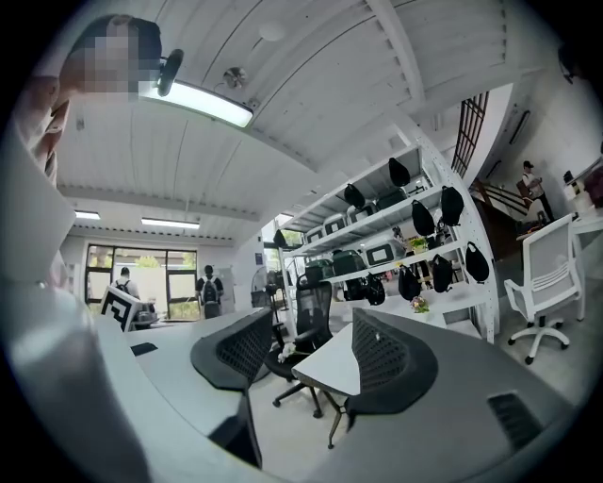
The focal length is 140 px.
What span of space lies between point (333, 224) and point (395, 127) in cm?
159.0

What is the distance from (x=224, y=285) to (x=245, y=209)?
233.9 cm

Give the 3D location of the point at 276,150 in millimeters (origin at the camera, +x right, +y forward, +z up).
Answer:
(-402, 1665, 1185)

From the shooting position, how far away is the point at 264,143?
1527 mm

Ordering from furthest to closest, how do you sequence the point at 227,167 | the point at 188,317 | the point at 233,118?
the point at 188,317 > the point at 227,167 > the point at 233,118

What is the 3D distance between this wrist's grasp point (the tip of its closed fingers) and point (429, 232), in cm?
112.1

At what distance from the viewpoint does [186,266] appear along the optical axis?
139.44 inches

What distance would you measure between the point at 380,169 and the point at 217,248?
4.807 m

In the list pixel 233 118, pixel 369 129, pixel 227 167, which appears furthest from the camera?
pixel 227 167

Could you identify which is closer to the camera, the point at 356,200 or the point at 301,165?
the point at 356,200

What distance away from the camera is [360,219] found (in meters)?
1.339

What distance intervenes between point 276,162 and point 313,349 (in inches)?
95.48

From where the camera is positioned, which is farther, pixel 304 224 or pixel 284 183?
pixel 284 183

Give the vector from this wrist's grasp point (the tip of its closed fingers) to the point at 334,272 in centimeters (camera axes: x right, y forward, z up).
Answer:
(29.1, 138.1, -27.7)

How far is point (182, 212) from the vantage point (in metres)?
2.387

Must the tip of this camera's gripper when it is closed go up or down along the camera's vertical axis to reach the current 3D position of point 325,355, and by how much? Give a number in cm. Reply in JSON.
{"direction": "down", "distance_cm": 51.9}

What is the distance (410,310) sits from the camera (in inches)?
35.06

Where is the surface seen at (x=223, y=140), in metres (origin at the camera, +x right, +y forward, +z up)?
(-1.083, 1.469, 1.310)

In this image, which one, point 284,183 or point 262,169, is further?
point 284,183

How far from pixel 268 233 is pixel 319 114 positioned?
4454 millimetres

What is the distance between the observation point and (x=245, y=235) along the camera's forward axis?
4.181 metres

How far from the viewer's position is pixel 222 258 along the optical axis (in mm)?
4198

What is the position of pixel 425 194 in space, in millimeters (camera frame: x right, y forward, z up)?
(870, 849, 342)

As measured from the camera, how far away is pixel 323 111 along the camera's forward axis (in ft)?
4.650

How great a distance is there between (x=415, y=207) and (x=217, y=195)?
3.057 meters

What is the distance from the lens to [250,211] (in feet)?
10.815

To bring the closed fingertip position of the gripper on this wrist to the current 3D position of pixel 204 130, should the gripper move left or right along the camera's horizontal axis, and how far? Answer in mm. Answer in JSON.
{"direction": "left", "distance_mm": 1238}
